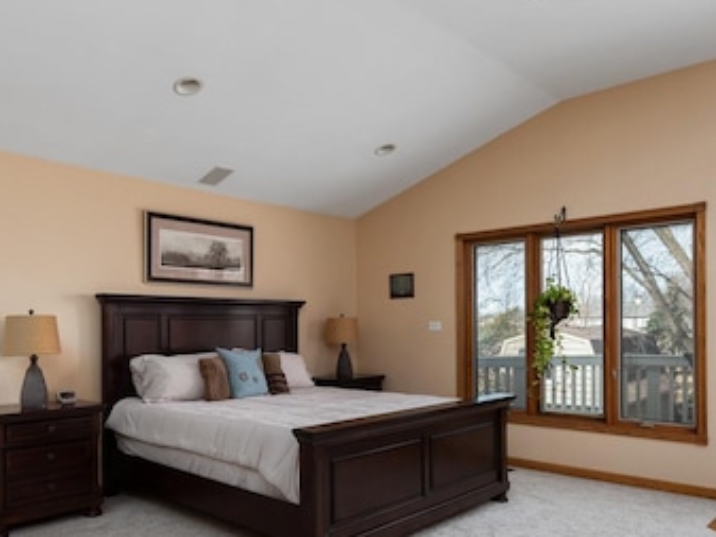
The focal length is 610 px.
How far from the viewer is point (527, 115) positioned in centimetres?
543

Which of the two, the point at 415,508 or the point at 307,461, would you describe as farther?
the point at 415,508

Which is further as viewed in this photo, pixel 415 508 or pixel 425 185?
pixel 425 185

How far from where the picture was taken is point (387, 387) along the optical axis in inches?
245

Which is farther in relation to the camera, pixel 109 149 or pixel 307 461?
pixel 109 149

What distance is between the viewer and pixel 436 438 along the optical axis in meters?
3.67

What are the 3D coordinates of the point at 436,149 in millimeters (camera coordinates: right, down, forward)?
(659, -1017, 5570)

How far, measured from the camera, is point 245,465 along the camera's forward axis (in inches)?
126

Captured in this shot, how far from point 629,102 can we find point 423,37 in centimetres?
190

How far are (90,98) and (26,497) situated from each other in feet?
8.03

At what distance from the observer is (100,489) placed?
12.3 feet

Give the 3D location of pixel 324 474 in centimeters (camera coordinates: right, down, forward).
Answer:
(-17, 102, 294)

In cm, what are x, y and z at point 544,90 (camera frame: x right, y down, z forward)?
(143, -137, 509)

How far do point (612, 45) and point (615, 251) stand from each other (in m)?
1.55

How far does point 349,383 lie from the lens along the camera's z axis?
5643mm

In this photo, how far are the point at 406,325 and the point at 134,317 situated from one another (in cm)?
273

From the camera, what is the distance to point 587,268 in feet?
17.2

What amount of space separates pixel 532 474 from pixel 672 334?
60.1 inches

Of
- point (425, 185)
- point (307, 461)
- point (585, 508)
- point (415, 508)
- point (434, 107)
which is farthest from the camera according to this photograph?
point (425, 185)

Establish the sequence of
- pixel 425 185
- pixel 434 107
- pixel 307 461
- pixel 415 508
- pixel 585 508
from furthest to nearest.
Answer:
1. pixel 425 185
2. pixel 434 107
3. pixel 585 508
4. pixel 415 508
5. pixel 307 461

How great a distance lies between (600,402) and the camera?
5097mm

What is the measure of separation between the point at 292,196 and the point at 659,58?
118 inches

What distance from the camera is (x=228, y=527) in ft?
11.7
